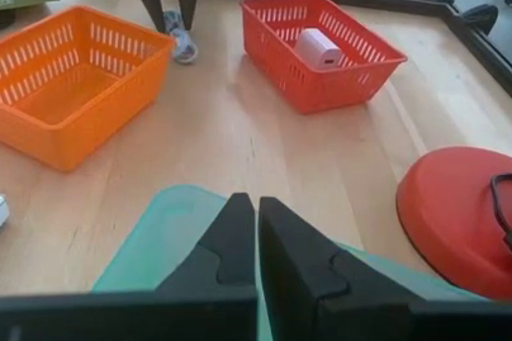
(1) How much should the claw move across and up or down to aim at the pink cube @ (316, 50)?
Solution: right: 8.2 cm / up: 1.0 cm
(2) Determine if the end effector, advanced 20 cm along its pointing direction, would still be short of the pink cube @ (316, 50). (Y/N)
Solution: Y
